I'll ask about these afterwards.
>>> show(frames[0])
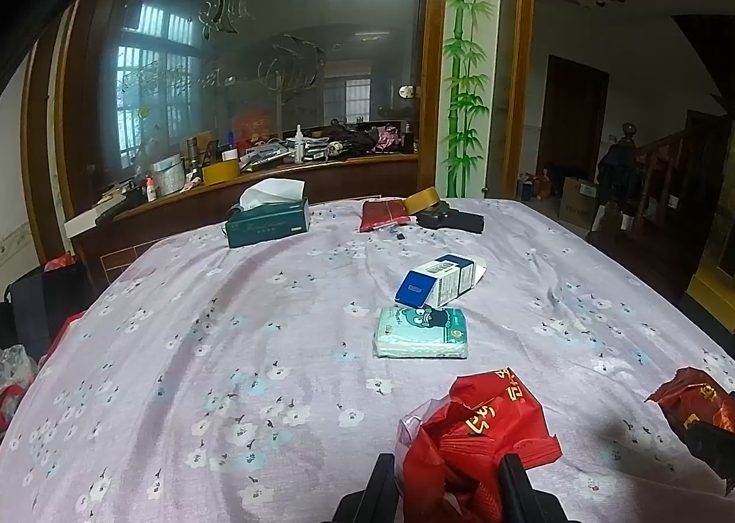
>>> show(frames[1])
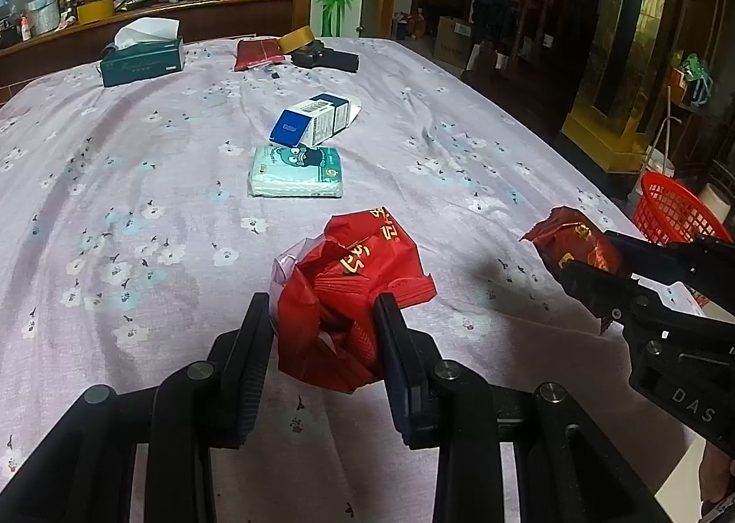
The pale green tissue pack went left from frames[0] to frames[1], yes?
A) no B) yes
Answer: B) yes
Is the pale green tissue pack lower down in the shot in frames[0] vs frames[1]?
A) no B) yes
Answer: B) yes
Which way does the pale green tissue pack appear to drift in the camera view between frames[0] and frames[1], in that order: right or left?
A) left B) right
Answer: A) left
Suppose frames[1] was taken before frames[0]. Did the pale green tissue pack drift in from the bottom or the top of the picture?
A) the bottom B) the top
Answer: B) the top
